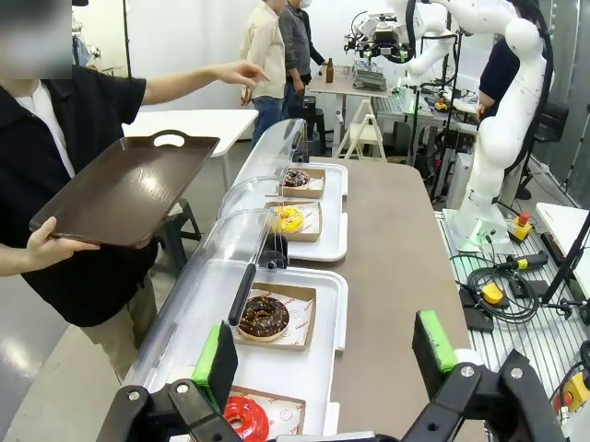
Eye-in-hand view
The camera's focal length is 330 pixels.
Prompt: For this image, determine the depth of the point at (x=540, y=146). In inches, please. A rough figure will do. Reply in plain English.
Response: The camera is 123 inches from the point at (x=540, y=146).

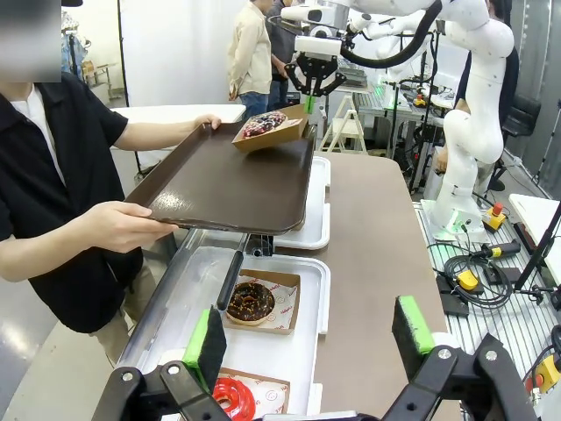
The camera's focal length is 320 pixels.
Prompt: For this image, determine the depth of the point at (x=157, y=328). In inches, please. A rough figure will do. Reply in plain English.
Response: The camera is 20 inches from the point at (x=157, y=328).

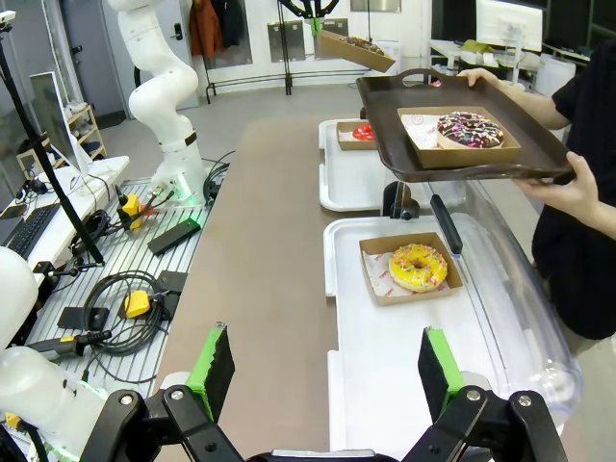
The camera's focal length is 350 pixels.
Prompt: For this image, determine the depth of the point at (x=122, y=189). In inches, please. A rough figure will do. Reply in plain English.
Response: The camera is 45 inches from the point at (x=122, y=189).

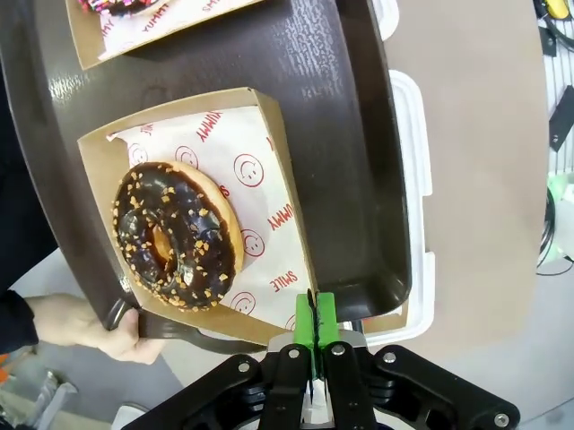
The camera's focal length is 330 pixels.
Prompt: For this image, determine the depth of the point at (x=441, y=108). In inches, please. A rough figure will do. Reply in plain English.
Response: The camera is 16 inches from the point at (x=441, y=108).

